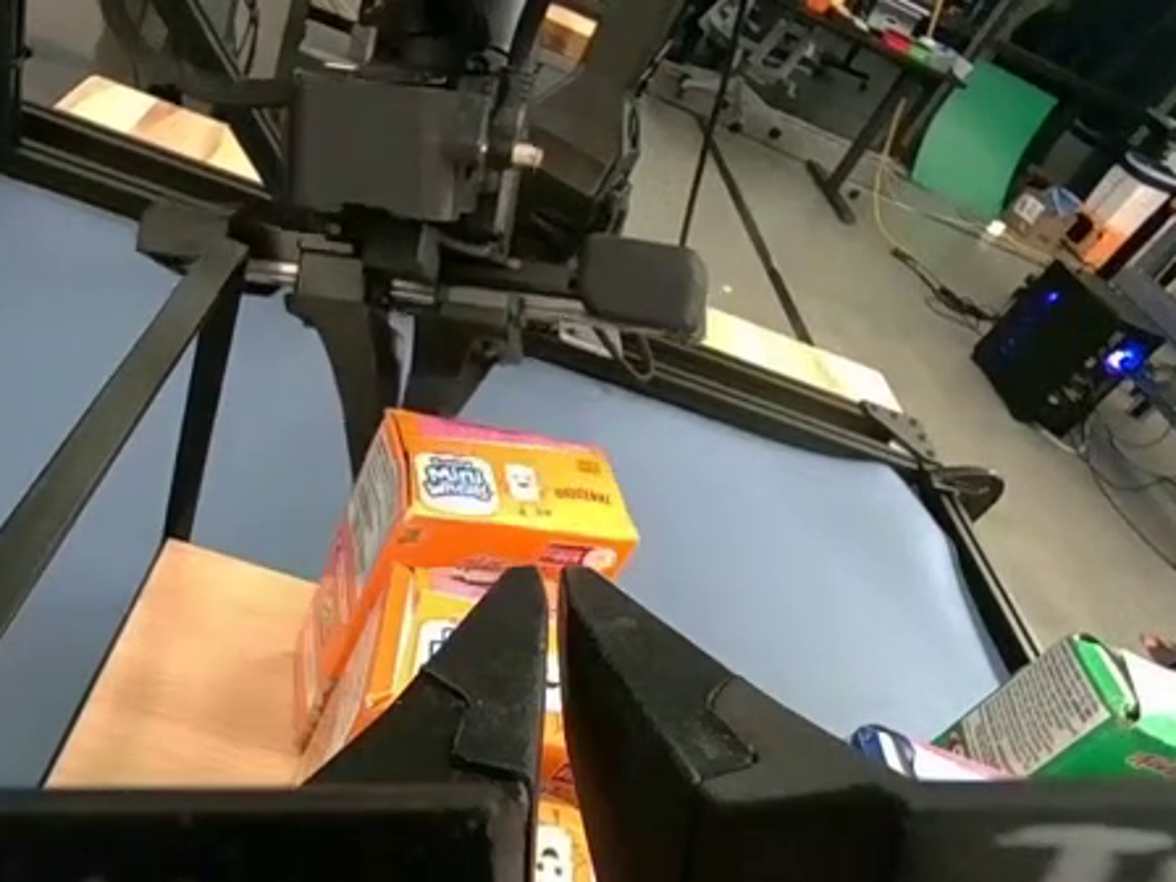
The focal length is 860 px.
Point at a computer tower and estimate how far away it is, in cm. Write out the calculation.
Position in the image: (1059, 350)
Endpoints: (1013, 299), (1104, 394)
Size in pixels = sqrt((1104 - 1013)**2 + (394 - 299)**2) = 132 px
Real size ~ 50.6 cm
Depth = focal length * real size / size in pixels = 860 * 50.6 / 132 = 329.7 cm
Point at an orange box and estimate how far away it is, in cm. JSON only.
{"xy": [486, 500], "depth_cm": 23.2}
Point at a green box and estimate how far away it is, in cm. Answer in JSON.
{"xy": [1095, 717], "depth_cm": 28.1}
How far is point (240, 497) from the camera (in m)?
0.426
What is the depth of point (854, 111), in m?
4.430
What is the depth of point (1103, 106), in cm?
432.1
